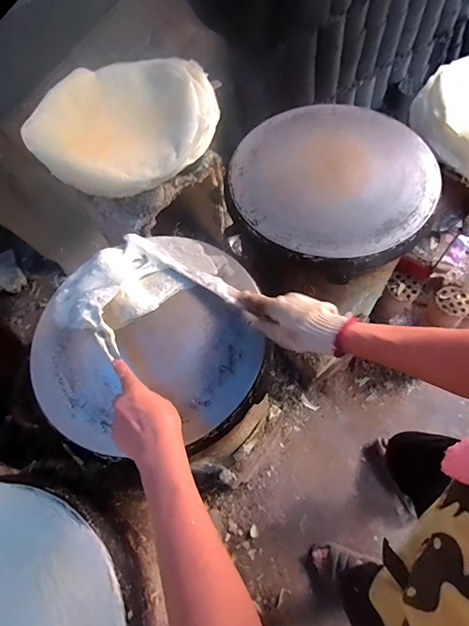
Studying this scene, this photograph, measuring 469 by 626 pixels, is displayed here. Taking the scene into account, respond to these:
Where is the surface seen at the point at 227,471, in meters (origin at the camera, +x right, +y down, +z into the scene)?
(-0.017, 0.397, 0.919)

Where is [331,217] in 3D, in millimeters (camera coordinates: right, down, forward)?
(166, -163, 624)

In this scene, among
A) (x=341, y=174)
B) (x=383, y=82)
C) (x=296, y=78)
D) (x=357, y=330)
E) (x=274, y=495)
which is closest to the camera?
(x=357, y=330)

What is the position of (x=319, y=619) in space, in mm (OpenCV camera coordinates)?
(247, 885, 1061)

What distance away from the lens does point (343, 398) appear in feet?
4.25

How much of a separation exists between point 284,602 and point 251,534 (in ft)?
0.65

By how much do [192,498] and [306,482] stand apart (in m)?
0.96

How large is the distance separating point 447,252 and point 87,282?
0.97 metres

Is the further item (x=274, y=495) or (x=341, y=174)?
(x=274, y=495)

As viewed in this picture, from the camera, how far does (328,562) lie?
108.7 centimetres

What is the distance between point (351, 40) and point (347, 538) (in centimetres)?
167.7

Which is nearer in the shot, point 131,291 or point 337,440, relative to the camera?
point 131,291

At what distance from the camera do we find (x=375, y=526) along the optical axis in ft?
3.69

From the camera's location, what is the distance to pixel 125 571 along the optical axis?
0.47 meters

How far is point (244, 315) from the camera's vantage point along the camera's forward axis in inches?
22.93

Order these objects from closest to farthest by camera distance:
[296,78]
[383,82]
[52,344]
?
[52,344] → [296,78] → [383,82]

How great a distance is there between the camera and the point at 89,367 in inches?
22.13

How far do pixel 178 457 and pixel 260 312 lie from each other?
23.7 cm

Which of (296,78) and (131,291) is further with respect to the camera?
(296,78)

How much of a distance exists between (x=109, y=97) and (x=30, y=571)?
2.857ft

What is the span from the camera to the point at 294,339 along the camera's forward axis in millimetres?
486

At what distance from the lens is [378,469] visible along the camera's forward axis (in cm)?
118.2

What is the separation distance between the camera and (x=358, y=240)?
61.0cm
